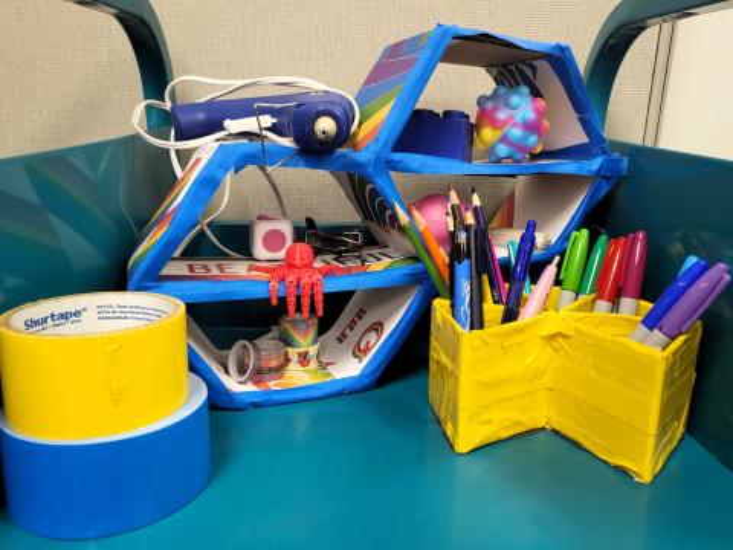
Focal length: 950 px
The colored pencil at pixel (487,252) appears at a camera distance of 61.5 centimeters.
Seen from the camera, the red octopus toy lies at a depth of 63.2 centimeters.
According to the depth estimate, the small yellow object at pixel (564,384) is 60.3 centimeters from the camera.
